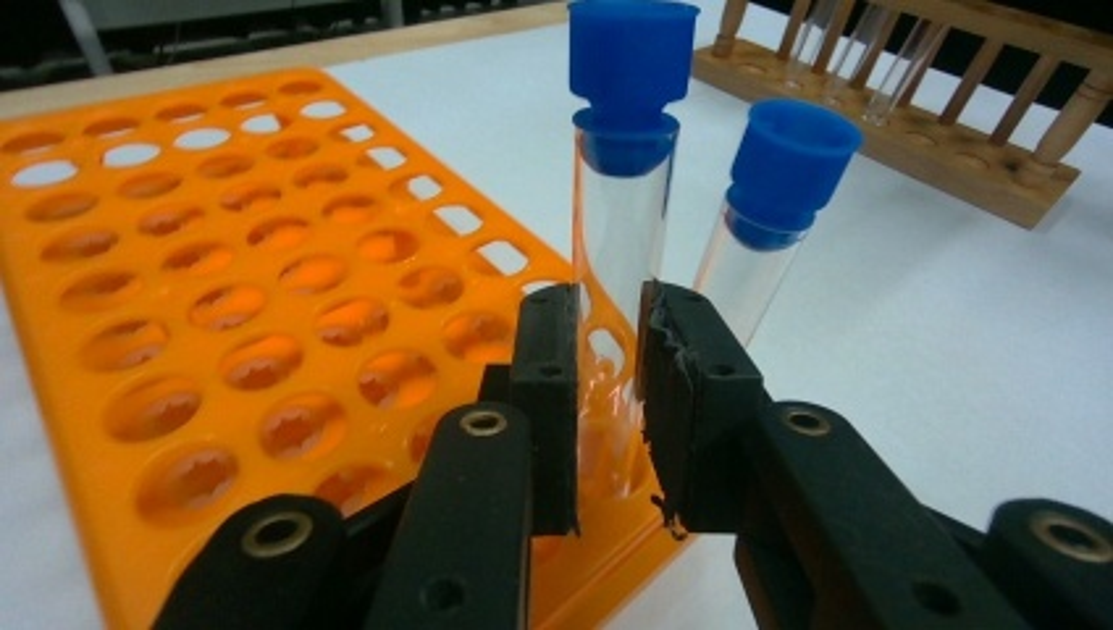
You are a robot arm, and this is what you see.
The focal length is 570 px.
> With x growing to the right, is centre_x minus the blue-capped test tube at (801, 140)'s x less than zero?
Yes
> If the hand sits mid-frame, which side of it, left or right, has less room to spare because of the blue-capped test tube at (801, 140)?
Right
